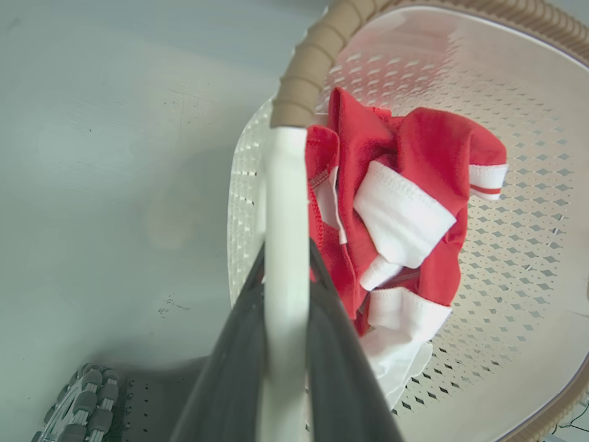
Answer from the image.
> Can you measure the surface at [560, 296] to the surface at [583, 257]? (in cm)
About 3.3cm
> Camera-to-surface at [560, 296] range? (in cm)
About 22.3cm
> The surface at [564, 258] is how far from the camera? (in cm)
About 22.2cm
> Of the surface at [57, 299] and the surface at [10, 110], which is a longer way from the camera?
The surface at [57, 299]
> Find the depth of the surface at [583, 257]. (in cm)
About 21.3cm
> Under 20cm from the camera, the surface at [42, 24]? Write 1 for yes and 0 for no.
0
